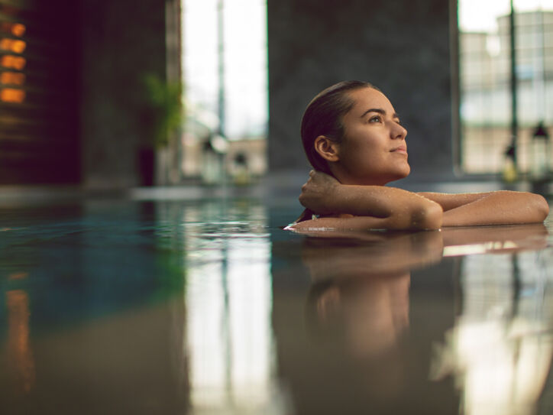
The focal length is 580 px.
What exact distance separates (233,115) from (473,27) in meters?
4.78

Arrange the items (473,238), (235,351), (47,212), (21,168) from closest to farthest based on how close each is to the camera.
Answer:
(235,351), (473,238), (47,212), (21,168)

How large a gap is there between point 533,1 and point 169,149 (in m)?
7.39

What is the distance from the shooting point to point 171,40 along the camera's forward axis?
12.2 m

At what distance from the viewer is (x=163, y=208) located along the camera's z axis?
3.21 metres

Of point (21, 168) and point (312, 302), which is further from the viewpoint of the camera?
point (21, 168)

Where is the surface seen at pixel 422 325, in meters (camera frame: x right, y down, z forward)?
(0.11, 0.09, 0.42)

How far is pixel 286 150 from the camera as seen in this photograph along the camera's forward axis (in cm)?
1079

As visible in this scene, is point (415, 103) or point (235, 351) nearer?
point (235, 351)

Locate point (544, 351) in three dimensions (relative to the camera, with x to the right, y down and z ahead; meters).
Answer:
(0.17, 0.09, 0.36)

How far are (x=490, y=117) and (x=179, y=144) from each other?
6211 mm

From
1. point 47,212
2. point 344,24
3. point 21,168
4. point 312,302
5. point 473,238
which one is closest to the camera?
point 312,302

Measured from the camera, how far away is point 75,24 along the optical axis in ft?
33.7

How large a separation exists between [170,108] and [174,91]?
1.11 ft

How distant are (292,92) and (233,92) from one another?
4.74 ft

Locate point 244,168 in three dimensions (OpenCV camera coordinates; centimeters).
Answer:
(-57, -70, 1044)

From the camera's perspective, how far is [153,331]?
0.43 metres

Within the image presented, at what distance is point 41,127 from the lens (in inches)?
370

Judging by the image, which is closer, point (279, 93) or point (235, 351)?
point (235, 351)

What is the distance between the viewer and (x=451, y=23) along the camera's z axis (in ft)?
33.3

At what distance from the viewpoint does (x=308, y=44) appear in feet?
35.1

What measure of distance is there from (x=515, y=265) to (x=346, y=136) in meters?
0.74

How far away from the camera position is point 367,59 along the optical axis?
10.5 m
